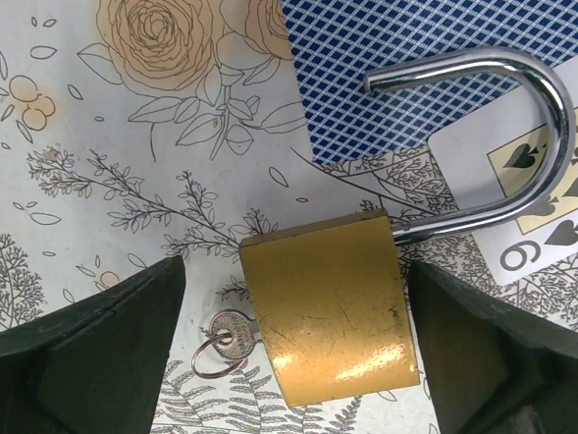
**Estimate the camera's range to the point at (50,135).
(A) 0.039 metres
(B) 0.075 metres
(C) 0.146 metres
(D) 0.284 metres**
C

**What's the distance to the point at (256,11) from the camera position?
(A) 0.027 metres
(B) 0.059 metres
(C) 0.128 metres**
C

**How far back from the lens is the point at (153,411)?
(A) 0.065 metres
(B) 0.122 metres**
B

**Which is the more faraway one, the point at (154,367) or the point at (154,237)?
(A) the point at (154,367)
(B) the point at (154,237)**
B

**Could you check if the point at (328,344) is closer to the camera than 0.3 metres?
(A) No
(B) Yes**
B

